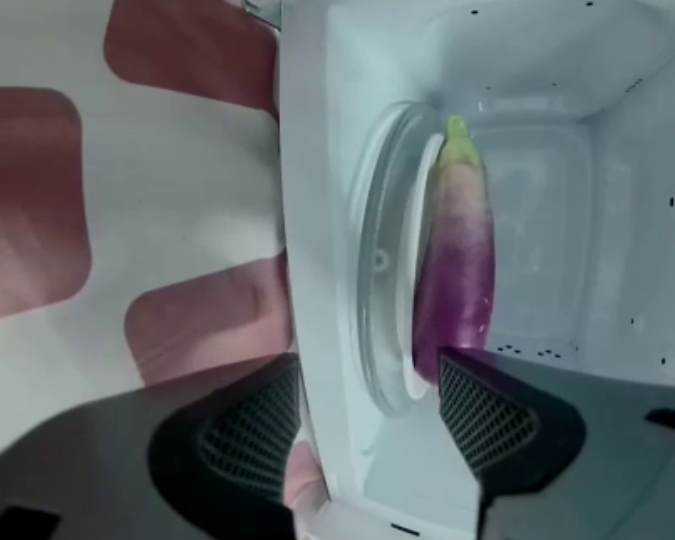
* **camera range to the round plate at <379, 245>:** 12.5 centimeters
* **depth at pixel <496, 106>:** 19.2 centimeters
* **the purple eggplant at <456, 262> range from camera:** 13.6 centimeters
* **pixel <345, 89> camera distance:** 8.7 centimeters
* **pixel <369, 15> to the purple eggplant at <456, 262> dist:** 13.2 centimeters
